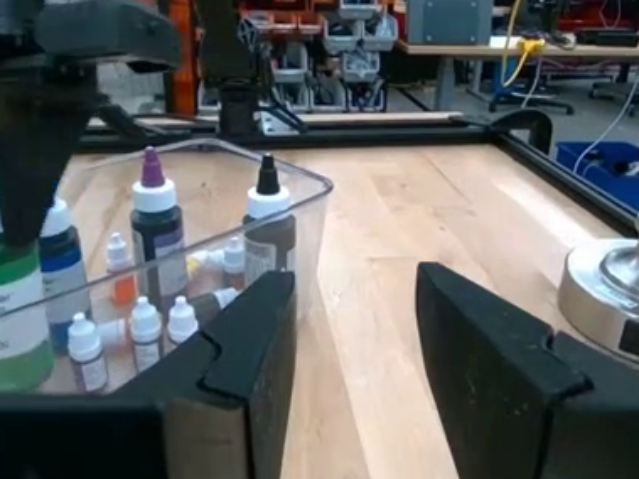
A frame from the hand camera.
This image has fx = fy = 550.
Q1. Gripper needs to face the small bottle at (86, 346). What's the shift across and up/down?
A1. 0.111 m to the left, then 0.102 m down

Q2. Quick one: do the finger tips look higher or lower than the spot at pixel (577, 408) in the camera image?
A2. higher

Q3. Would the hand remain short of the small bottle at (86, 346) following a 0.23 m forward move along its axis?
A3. no

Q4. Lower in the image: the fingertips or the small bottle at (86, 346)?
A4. the small bottle at (86, 346)

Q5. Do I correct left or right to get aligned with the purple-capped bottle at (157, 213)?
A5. left

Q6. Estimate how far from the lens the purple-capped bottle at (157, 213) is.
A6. 0.317 m

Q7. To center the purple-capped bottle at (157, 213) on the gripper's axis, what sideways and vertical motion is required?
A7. 0.095 m to the left, then 0.068 m down

